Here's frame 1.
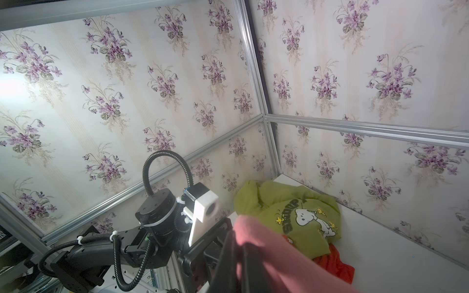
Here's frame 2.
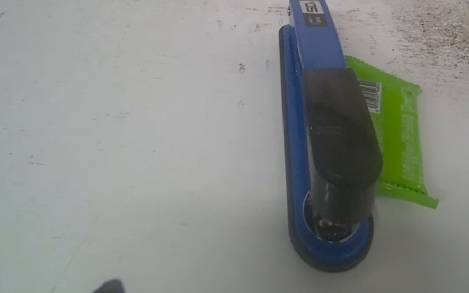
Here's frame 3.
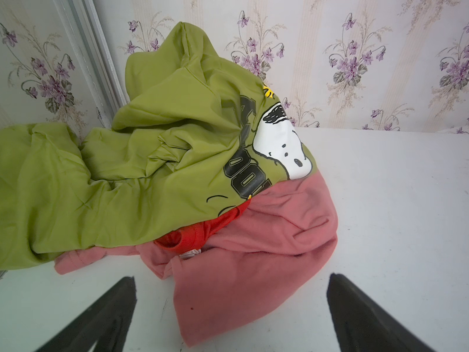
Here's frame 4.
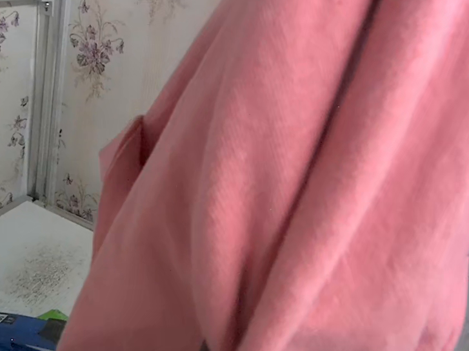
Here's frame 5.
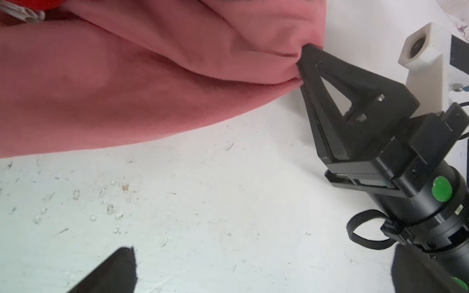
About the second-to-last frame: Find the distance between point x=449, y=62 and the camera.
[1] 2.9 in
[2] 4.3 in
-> 1
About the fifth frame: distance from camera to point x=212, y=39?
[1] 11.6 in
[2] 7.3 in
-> 2
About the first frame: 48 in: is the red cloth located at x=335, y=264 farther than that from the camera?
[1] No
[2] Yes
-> 1
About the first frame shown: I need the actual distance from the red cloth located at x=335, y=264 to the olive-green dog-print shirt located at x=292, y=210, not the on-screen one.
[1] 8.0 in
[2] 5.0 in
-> 1
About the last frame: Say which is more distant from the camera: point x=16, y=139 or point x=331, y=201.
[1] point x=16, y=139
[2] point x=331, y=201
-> 2
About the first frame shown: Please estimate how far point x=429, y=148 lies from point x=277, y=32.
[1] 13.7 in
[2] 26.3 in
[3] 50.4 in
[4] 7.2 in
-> 2
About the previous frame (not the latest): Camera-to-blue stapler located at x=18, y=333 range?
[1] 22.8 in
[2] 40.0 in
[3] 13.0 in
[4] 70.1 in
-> 1
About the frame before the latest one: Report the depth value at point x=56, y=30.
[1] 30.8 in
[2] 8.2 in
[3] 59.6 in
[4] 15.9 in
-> 1
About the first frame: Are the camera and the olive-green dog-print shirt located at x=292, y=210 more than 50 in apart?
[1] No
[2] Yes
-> 1
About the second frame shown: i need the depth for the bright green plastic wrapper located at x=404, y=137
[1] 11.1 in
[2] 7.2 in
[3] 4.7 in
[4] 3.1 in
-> 2
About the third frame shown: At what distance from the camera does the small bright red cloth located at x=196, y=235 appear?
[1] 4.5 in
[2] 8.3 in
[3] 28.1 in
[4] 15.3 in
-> 2
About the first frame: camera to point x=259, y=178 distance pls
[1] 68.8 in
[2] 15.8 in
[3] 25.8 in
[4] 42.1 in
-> 4
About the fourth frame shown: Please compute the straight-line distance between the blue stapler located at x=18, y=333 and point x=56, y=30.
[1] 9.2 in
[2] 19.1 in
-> 2
